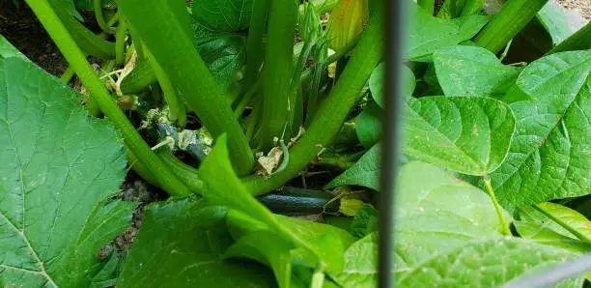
Let me know whether the large green leaf @ [253, 208] is farther from the camera than 0.6 meters. Answer yes or no.
Yes.
Let me know whether the bean leaf @ [459, 132] is farther from the camera than 0.5 meters. Answer yes or no.
Yes.
Let me know whether the green zucchini @ [299, 201] is farther from the camera than 3 meters. Answer yes or no.
No.
Let me know whether the spot at pixel [282, 34] is farther from the camera than 0.57 meters. Answer yes or no.
Yes.
